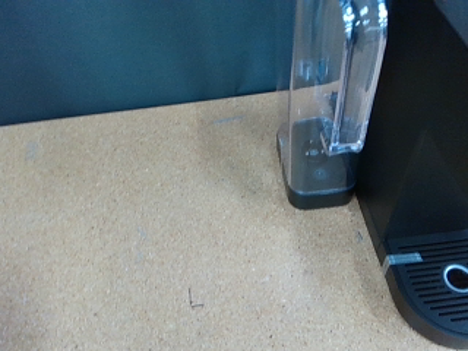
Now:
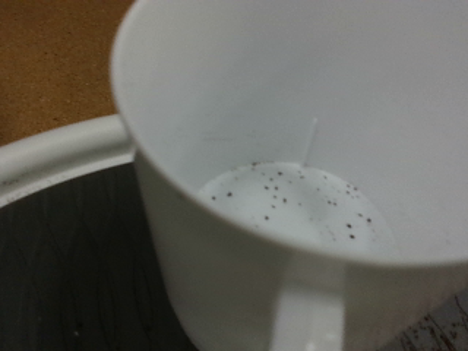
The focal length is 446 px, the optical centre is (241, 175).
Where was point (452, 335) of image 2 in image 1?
out of view
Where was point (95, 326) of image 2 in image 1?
out of view
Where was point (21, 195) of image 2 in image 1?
out of view
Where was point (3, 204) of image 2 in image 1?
out of view
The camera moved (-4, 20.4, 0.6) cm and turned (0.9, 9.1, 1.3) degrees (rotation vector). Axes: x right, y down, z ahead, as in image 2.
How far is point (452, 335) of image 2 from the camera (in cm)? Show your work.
Match in image 1: out of view, so can't triangulate
Depth ≈ 12.4 cm
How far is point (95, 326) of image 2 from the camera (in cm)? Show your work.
Match in image 1: out of view, so can't triangulate
Depth ≈ 12.1 cm
